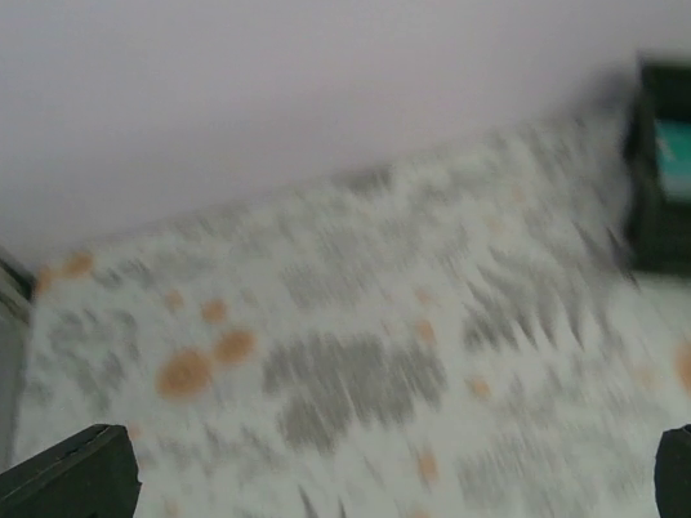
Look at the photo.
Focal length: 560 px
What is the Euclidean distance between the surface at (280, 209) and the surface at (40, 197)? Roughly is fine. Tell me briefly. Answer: 7 inches or so.
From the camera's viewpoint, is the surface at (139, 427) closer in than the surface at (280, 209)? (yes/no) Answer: yes
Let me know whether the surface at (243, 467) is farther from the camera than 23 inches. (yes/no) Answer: no
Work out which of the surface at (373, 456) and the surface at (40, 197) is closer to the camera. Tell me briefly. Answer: I'd say the surface at (373, 456).
